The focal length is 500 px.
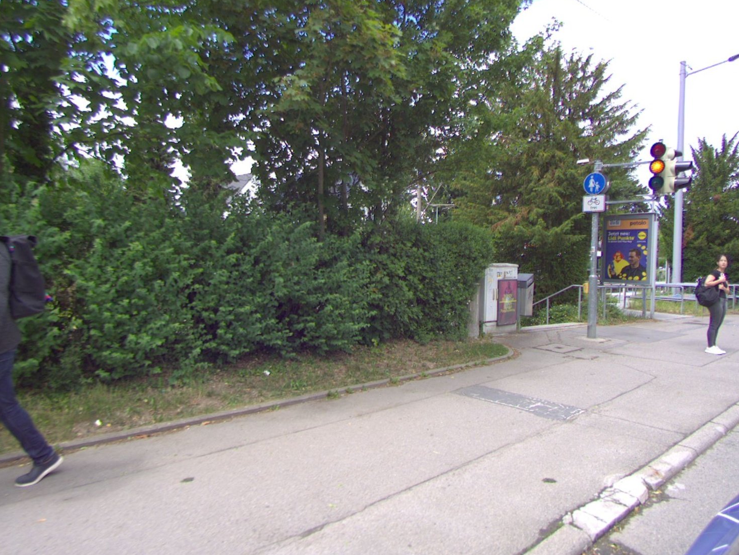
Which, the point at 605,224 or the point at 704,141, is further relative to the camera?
the point at 704,141

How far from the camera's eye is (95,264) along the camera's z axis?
4443 mm

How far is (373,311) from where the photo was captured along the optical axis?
6.79m

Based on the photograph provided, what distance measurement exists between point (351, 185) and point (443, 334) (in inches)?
120

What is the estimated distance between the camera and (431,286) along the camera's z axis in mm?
8434

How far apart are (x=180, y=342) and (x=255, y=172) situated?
11.2ft

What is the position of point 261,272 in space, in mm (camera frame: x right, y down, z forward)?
(-1338, -57, 6078)

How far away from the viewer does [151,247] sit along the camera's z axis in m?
4.94

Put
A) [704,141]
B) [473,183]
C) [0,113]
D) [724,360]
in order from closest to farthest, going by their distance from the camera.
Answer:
[0,113]
[724,360]
[473,183]
[704,141]

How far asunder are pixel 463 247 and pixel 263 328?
4263 mm

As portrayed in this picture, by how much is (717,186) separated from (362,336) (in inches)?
804

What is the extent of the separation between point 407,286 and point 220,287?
11.1 ft

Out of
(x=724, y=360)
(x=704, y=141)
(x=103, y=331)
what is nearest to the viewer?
(x=103, y=331)

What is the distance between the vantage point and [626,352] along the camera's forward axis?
881cm

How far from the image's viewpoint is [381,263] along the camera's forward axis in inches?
306

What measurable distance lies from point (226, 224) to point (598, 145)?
1003 centimetres

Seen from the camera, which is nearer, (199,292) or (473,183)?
(199,292)

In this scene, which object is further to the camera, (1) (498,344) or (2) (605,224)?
(2) (605,224)

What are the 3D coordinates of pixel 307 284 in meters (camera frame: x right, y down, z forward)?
(-0.79, 0.08, 6.32)

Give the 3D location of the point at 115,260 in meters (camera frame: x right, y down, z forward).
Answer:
(-2.48, -0.16, 4.71)

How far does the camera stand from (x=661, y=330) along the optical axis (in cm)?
1164

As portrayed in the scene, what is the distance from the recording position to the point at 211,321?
18.5 ft

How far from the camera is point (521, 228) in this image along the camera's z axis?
13.5 meters
